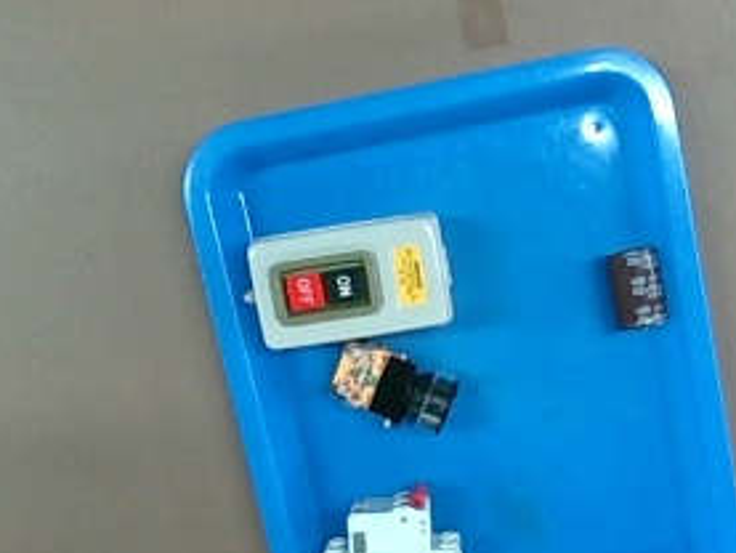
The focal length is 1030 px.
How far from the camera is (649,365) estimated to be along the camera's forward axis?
0.58m

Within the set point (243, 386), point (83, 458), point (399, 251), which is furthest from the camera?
point (83, 458)

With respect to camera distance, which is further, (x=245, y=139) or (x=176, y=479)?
(x=176, y=479)

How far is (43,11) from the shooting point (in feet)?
1.95

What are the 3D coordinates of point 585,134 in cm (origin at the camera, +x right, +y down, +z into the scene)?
(12.0, -7.7, 57.2)

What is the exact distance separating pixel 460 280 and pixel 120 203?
19.3 cm

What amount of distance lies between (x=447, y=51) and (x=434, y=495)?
0.817 ft

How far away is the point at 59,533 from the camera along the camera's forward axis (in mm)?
612

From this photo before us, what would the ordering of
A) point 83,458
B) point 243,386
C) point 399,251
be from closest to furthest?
1. point 399,251
2. point 243,386
3. point 83,458

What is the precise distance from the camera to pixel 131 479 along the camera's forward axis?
60.6cm

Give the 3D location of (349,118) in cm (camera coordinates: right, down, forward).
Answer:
(-0.8, -8.2, 56.3)

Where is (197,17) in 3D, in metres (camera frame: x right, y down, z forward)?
(-0.089, -0.136, 0.588)

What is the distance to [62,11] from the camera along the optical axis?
23.38 inches

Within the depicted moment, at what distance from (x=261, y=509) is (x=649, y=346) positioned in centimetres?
23.7

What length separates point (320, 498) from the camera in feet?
1.96

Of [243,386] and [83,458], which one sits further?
[83,458]

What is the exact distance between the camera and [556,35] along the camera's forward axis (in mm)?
571

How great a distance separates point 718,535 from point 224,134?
350mm

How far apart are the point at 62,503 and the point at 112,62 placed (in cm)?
25.1

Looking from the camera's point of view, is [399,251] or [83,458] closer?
[399,251]

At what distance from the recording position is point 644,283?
55.0 centimetres

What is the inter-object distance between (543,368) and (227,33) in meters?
0.25

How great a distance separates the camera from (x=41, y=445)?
0.61 metres
